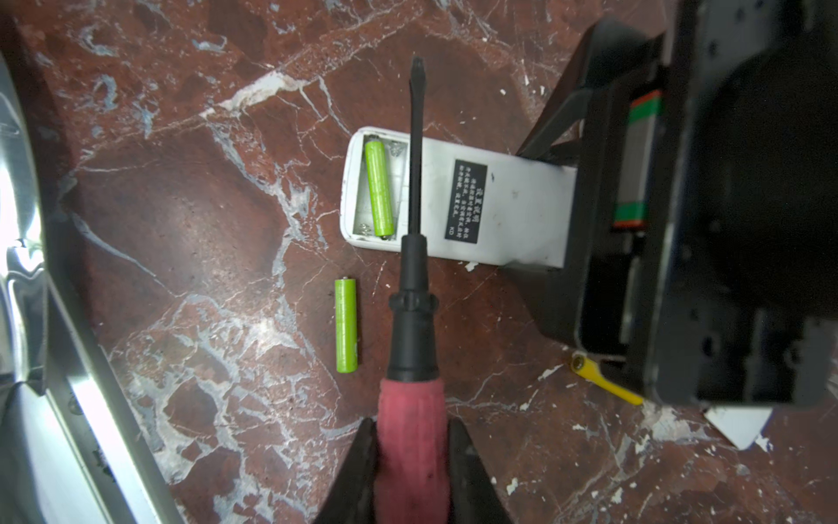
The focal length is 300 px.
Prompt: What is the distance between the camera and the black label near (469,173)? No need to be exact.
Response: About 15 cm from the camera.

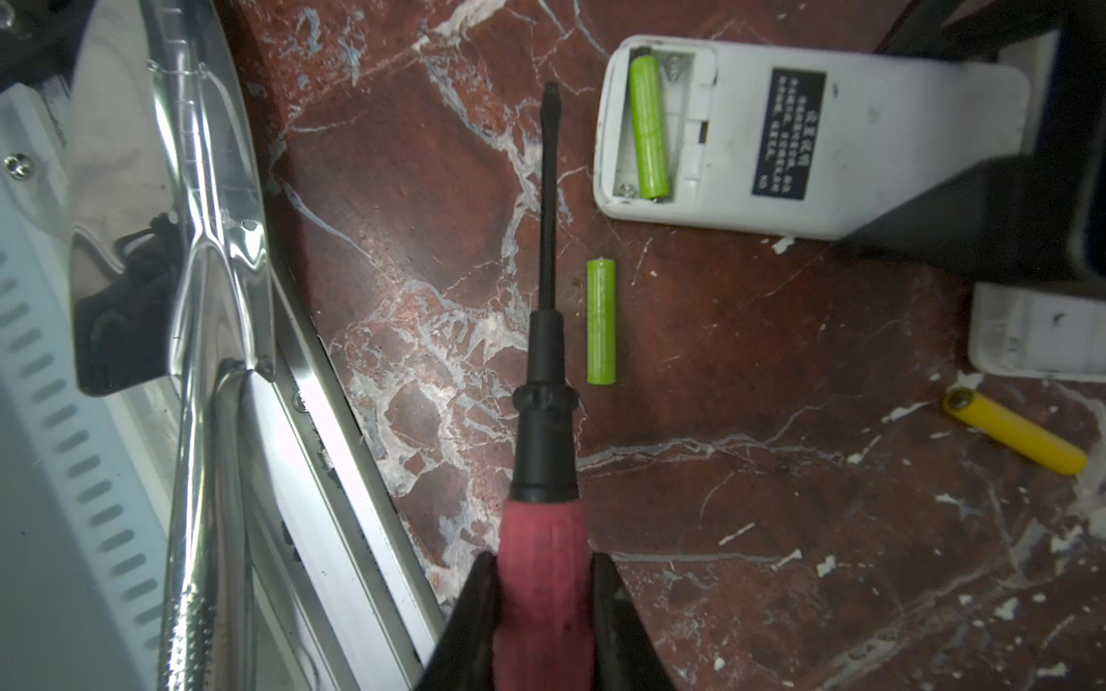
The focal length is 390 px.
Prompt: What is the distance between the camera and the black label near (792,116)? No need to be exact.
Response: About 13 cm from the camera.

